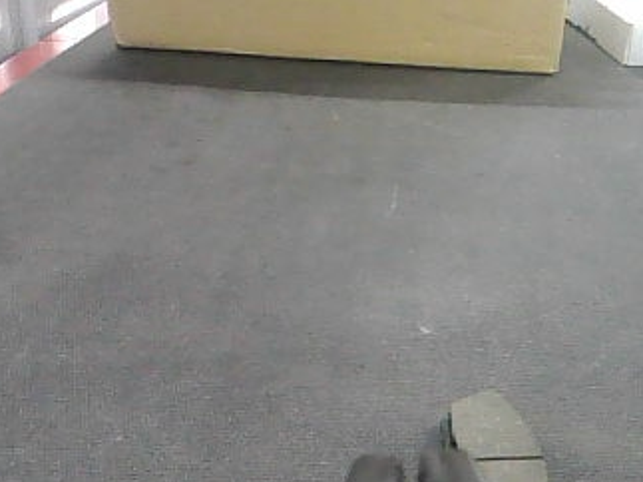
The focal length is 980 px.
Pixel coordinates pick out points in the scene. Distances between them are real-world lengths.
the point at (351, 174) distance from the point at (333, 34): 32.9 centimetres
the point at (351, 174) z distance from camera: 71.9 centimetres
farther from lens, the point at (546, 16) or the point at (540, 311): the point at (546, 16)
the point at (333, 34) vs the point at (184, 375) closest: the point at (184, 375)
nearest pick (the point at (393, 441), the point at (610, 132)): the point at (393, 441)
